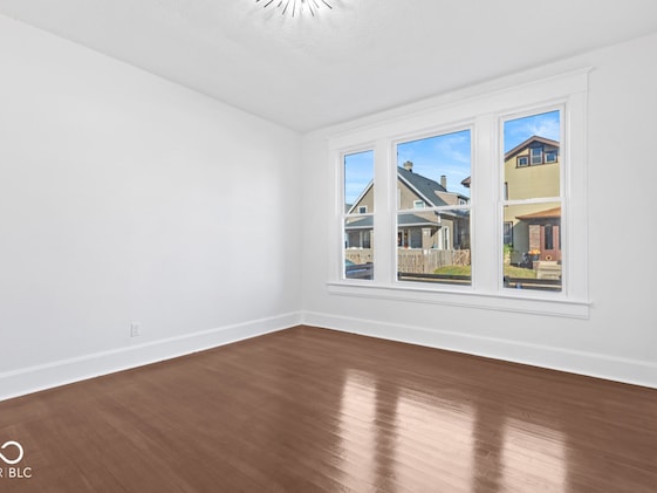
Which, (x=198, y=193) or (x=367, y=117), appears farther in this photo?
(x=367, y=117)

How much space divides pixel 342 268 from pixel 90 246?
3.05 meters

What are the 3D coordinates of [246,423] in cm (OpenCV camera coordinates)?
(-53, 115, 231)

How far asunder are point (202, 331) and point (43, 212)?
1.90 metres

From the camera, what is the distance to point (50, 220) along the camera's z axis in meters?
2.88

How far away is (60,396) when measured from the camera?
8.86ft

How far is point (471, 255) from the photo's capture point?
157 inches

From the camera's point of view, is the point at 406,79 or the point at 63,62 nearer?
the point at 63,62

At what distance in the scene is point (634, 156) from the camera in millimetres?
3052

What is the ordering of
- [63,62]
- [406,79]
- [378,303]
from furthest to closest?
[378,303], [406,79], [63,62]

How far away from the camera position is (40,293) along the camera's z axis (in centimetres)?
282

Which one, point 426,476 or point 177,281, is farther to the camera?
point 177,281

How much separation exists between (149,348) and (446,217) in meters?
3.52

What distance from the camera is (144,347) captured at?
348 cm

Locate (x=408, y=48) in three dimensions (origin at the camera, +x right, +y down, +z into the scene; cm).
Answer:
(69, -173, 314)

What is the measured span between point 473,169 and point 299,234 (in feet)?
8.47

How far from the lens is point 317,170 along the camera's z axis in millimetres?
5287

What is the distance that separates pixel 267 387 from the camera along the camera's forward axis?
2925 millimetres

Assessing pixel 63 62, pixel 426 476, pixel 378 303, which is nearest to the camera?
pixel 426 476

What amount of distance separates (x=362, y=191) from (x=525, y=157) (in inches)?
79.0

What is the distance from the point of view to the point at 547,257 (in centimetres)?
356

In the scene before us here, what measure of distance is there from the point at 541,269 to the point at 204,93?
159 inches

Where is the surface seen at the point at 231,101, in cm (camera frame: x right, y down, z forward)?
(-116, -173, 425)
